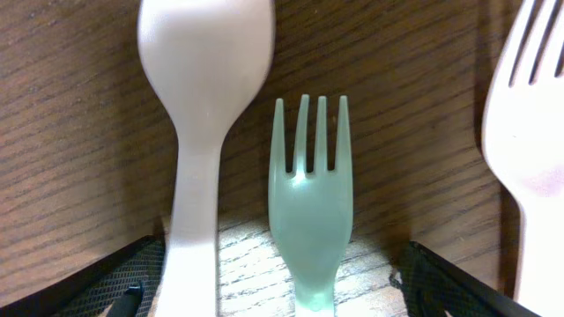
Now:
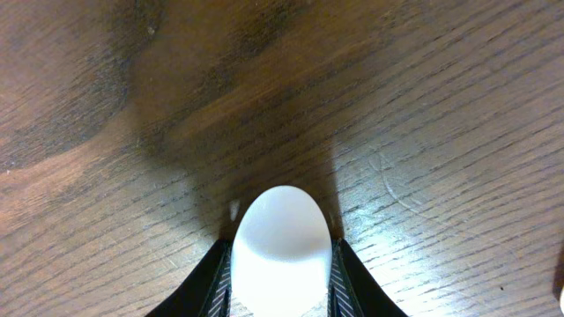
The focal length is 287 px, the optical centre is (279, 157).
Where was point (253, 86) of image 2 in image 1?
out of view
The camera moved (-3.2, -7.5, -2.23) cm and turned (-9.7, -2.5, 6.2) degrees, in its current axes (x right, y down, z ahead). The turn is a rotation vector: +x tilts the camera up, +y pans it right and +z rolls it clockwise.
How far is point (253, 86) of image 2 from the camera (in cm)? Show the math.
In image 1: out of view, so can't triangulate
Estimated depth ≈ 7.4 cm
